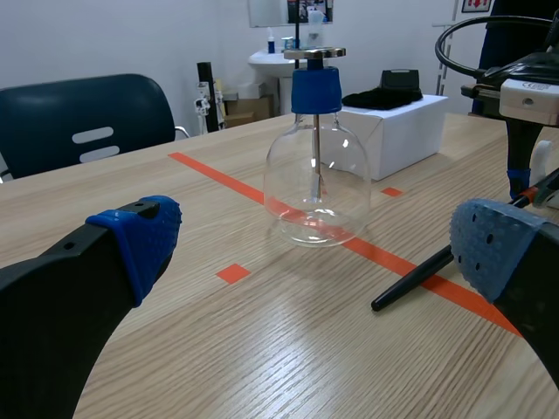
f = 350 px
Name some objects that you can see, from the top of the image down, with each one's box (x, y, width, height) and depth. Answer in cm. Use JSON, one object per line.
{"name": "white sink", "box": [248, 50, 59, 64], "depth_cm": 223.0}
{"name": "dark blue chair", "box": [0, 74, 189, 105], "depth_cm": 83.6}
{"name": "white box", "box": [238, 83, 28, 17], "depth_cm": 252.7}
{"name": "white box", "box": [336, 95, 111, 86], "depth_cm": 40.9}
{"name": "cardboard box", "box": [226, 95, 49, 26], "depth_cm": 256.9}
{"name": "cardboard box", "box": [224, 112, 32, 16], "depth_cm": 236.9}
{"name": "clear glass bottle", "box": [264, 113, 106, 134], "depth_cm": 26.4}
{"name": "black stick", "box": [371, 196, 159, 116], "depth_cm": 24.5}

